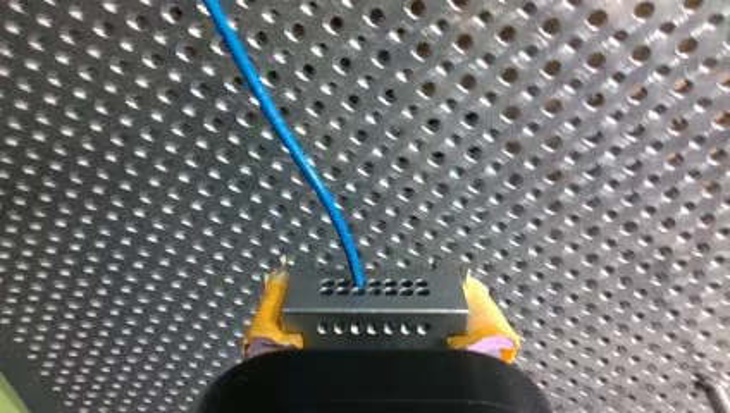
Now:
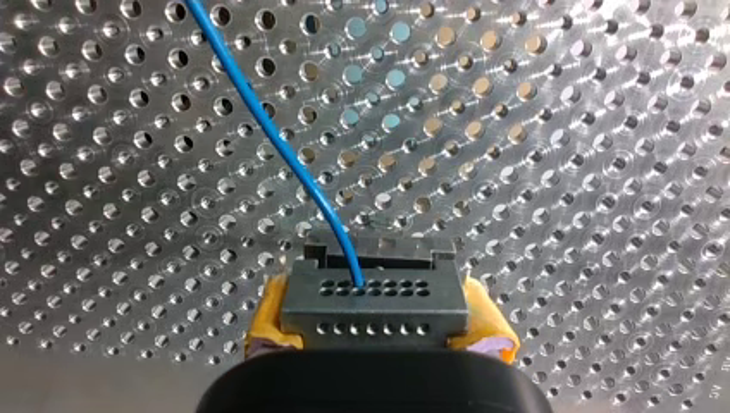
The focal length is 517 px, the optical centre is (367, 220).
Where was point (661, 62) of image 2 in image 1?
out of view
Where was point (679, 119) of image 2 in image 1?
out of view
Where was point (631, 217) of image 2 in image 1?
out of view
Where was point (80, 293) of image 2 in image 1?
out of view
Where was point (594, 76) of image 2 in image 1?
out of view
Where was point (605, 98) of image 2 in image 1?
out of view
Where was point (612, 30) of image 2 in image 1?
out of view
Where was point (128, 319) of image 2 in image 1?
out of view
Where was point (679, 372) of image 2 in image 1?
out of view
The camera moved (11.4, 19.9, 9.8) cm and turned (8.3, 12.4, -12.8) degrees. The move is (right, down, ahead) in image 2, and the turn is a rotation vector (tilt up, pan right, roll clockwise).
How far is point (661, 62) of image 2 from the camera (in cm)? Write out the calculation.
In image 1: out of view, so can't triangulate
Estimated depth ~ 23.3 cm
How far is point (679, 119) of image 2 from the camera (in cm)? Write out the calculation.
In image 1: out of view, so can't triangulate
Estimated depth ~ 24.2 cm
